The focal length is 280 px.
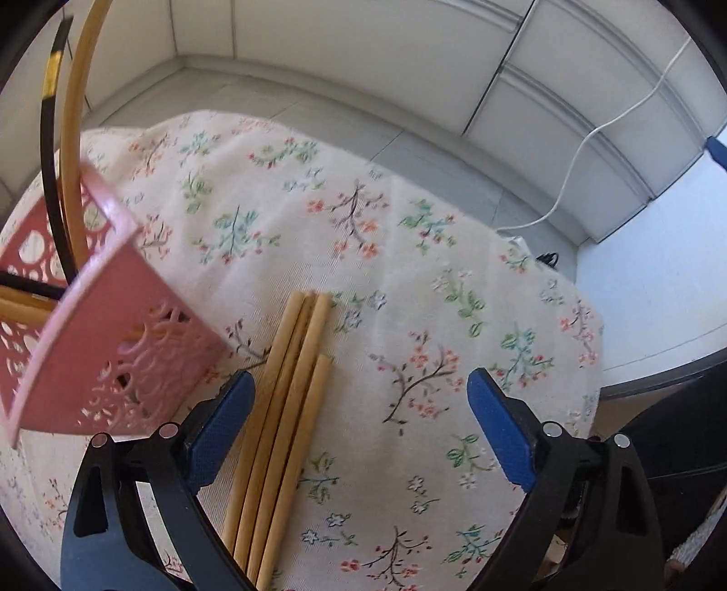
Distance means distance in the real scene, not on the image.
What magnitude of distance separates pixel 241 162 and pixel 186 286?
0.340ft

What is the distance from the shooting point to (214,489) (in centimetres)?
10.5

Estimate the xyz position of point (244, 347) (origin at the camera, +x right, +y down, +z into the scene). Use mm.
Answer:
(-62, 26, 136)

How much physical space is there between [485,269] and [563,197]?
0.530m

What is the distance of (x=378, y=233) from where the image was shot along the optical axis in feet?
0.576

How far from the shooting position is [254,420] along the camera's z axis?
122 millimetres

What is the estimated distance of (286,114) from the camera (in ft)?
1.960

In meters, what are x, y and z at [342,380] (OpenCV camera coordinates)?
(-0.011, 0.043, 0.140)

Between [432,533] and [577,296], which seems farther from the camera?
[577,296]

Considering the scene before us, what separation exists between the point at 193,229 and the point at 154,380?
109mm

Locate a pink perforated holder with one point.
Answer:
(91, 346)

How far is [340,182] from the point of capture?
0.610ft

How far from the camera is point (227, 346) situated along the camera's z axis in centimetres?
13.4

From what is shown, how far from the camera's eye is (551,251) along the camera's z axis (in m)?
0.577

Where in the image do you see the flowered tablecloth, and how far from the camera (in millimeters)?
(386, 282), 164 millimeters

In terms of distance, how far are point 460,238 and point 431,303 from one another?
0.057m

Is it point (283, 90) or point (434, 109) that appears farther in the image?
point (283, 90)

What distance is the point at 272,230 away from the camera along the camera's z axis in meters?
0.163

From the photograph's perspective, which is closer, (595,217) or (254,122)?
(254,122)
